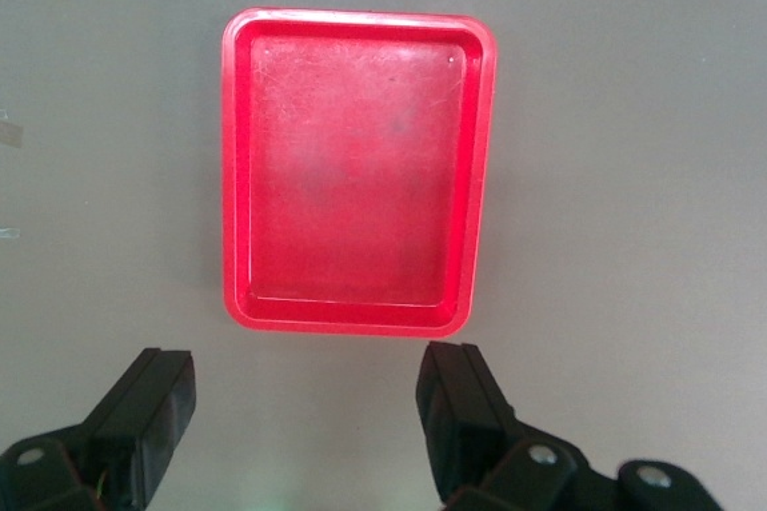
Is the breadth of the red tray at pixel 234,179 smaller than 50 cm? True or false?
True.

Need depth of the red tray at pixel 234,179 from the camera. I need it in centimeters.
Depth: 53.1 cm.

